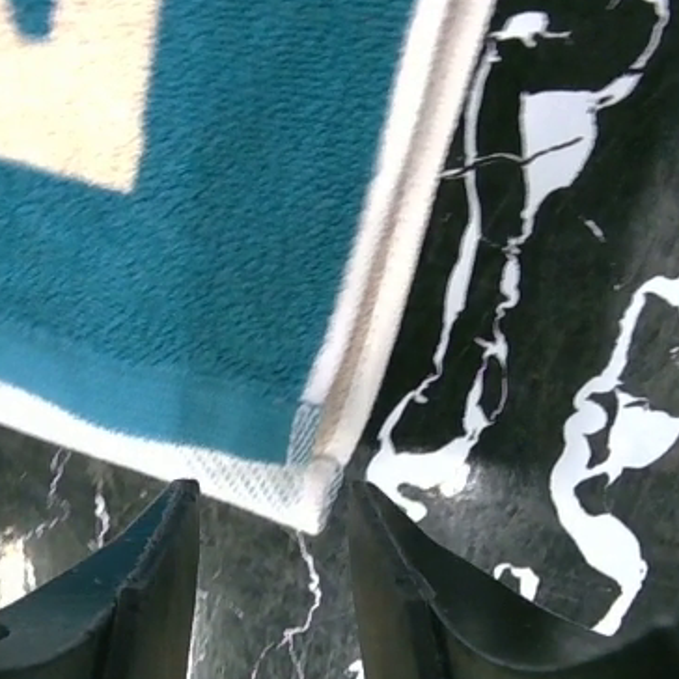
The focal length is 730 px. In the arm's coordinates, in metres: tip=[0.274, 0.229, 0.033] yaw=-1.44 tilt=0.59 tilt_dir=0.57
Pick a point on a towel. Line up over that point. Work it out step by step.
Towel: at (94, 200)
Spot straight below the gripper: (291, 471)
Error right in the picture ≈ -0.040 m
Error up in the picture ≈ 0.059 m
Picture right, in the arm's axes = (cos(yaw), sin(yaw)) = (cos(-1.44), sin(-1.44)) = (0.130, -0.991)
Picture up, in the arm's axes = (-sin(yaw), cos(yaw)) = (0.991, 0.130)
Move = error right × picture right + error up × picture up = -0.040 × (0.130, -0.991) + 0.059 × (0.991, 0.130) = (0.053, 0.047) m
New position = tip + move = (0.274, 0.229) + (0.053, 0.047) = (0.327, 0.276) m
Length of the move = √(0.053² + 0.047²) = 0.071 m
Lined up before the move (within 0.02 m)? 0.071 ≥ 0.02, so no
